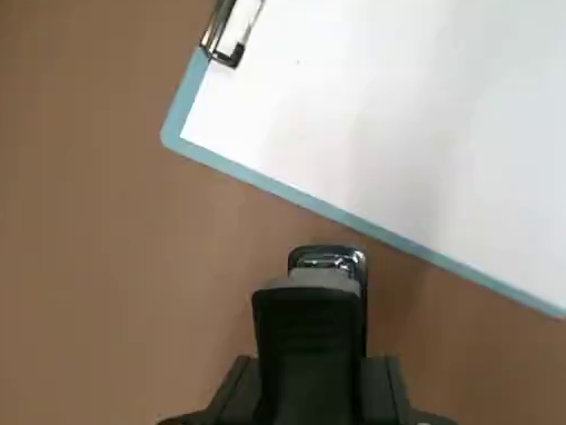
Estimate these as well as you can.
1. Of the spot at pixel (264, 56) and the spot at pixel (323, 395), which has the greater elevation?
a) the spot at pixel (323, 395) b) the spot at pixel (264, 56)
a
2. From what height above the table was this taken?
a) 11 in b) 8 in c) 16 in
a
